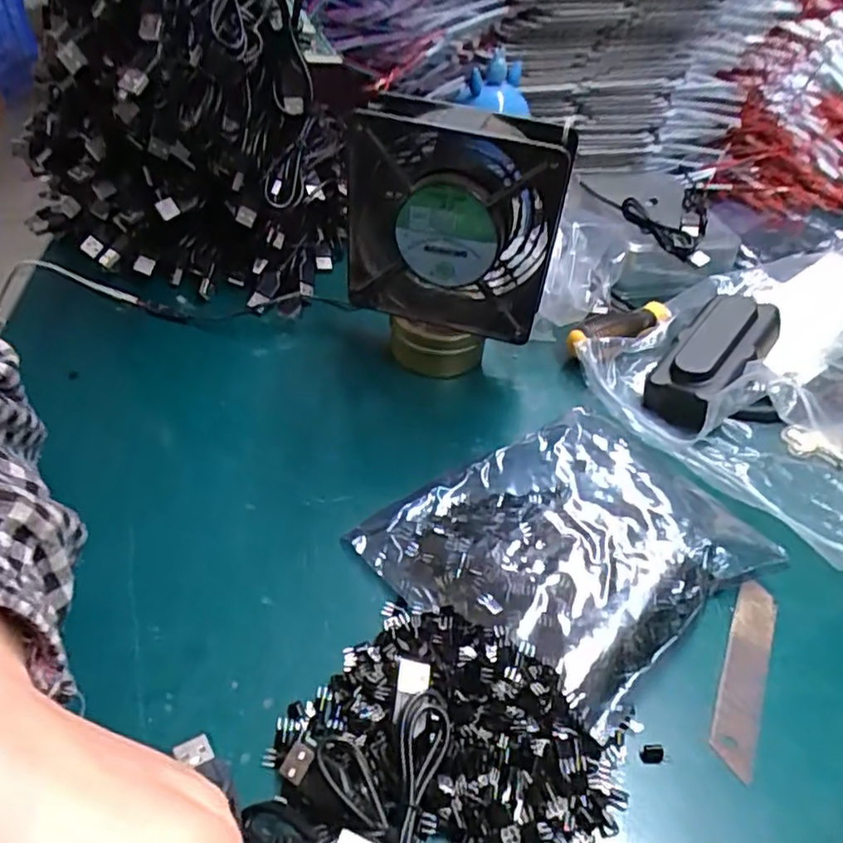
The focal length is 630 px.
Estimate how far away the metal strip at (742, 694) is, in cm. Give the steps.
Edge pixels: (759, 583), (728, 768)
True size: about 8.3 cm
Size in pixels = sqrt((759 - 728)^2 + (768 - 583)^2) = 188 px
Distance from the camera = focal length * true size / size in pixels = 630 * 8.3 / 188 = 27.8 cm
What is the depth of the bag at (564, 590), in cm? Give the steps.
Edge pixels: (360, 524), (620, 720)
True size: about 15.9 cm
Size in pixels = sqrt((620 - 360)^2 + (720 - 524)^2) = 326 px
Distance from the camera = focal length * true size / size in pixels = 630 * 15.9 / 326 = 30.7 cm
